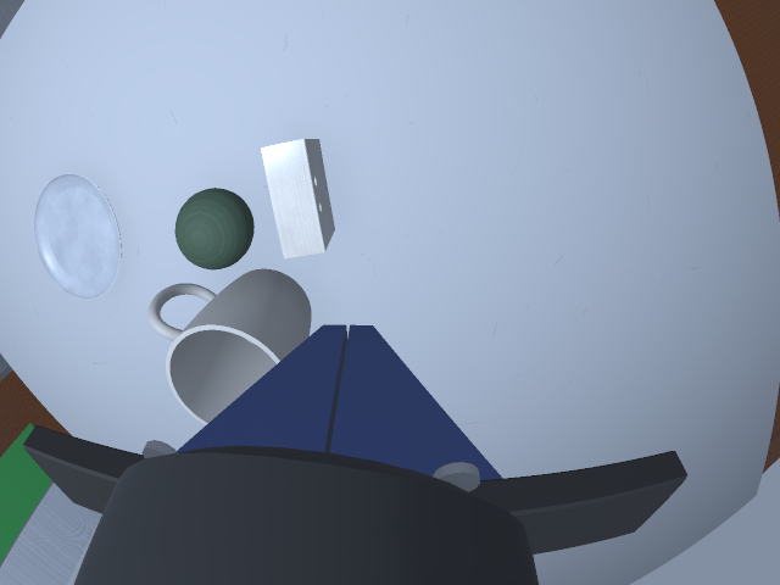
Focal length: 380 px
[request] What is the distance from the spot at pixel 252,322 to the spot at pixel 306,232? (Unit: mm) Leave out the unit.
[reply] 71
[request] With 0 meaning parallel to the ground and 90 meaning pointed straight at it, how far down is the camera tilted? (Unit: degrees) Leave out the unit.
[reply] 67
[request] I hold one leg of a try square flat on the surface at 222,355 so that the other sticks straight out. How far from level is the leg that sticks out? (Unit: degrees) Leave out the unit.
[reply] 3
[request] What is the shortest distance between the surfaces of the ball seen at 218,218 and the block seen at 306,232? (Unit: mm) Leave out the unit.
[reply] 30
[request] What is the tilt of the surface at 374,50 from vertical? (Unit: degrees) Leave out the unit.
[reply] 90
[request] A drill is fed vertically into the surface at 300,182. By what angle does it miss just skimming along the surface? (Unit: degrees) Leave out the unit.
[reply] 90
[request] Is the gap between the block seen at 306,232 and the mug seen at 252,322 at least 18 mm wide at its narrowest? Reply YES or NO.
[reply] YES
